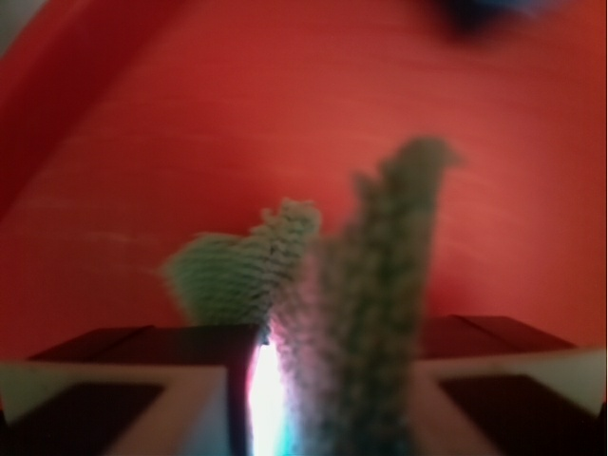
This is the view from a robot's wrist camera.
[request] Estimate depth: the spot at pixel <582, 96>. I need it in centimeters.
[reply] About 7.7 centimeters.
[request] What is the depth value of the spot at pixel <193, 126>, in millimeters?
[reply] About 80 millimeters.
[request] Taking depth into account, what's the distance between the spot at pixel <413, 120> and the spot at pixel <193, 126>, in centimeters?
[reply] About 5.7 centimeters.
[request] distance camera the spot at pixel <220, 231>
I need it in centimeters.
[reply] About 8.2 centimeters.
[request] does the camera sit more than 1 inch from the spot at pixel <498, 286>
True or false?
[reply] True.
